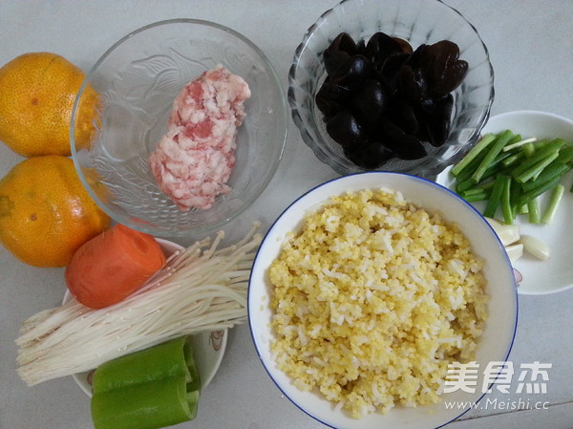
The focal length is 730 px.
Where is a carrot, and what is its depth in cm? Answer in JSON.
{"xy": [113, 266], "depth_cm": 47.3}
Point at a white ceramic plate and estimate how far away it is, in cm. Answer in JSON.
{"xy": [561, 224], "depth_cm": 49.5}
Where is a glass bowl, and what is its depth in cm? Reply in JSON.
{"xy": [146, 120], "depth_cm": 50.7}
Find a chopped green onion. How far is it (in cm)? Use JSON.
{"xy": [492, 154], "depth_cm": 48.4}
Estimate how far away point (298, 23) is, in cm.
51.6
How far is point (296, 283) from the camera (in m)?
0.448
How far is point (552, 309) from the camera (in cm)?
50.0
